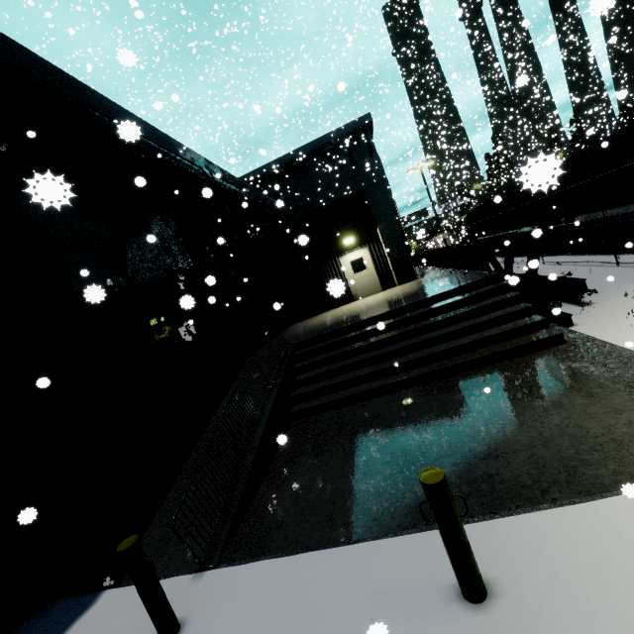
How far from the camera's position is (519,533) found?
3.11 meters

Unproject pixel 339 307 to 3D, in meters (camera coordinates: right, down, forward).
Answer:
(1.16, -0.49, 16.50)

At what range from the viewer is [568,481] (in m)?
3.54

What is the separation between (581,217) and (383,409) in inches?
512

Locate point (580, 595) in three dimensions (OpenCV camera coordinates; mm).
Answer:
(2048, 2172, 2469)

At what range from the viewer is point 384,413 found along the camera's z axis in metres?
6.71

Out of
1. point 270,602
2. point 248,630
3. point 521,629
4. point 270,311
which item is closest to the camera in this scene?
point 521,629

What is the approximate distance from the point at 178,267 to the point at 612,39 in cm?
1524

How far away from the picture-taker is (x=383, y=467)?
5.01 metres

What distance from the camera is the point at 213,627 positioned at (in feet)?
11.0

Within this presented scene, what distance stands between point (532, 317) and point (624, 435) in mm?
4184

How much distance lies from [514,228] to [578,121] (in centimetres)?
6850

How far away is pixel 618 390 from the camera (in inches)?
184

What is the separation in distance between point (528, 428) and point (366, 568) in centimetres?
304

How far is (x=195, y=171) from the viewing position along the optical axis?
12.3 meters

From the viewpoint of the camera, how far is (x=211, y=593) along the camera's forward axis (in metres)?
3.79

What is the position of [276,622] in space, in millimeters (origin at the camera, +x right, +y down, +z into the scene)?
(-400, 3045, 3158)

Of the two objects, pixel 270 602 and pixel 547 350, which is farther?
pixel 547 350

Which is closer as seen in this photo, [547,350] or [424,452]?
[424,452]

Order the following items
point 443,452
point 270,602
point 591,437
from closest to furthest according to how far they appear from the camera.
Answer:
point 270,602 → point 591,437 → point 443,452

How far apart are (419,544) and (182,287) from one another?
10951 mm

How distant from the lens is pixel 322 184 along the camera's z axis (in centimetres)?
3136

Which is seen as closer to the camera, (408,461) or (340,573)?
(340,573)
